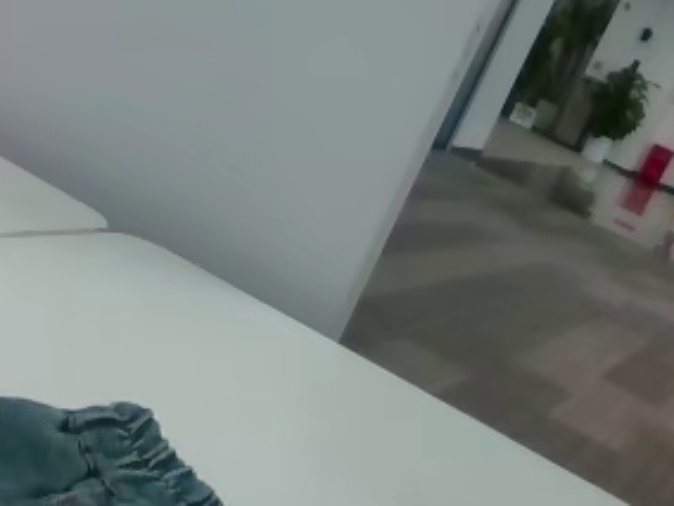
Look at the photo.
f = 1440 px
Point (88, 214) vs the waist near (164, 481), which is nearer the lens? The waist near (164, 481), I think.
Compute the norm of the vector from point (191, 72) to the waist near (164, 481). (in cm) approx 47.1 cm
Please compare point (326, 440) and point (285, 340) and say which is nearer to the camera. The nearer one is point (326, 440).
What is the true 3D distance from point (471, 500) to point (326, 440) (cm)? Just about 7.0 cm.
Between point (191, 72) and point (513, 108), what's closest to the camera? The closer one is point (191, 72).
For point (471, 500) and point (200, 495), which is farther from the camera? The more distant is point (471, 500).
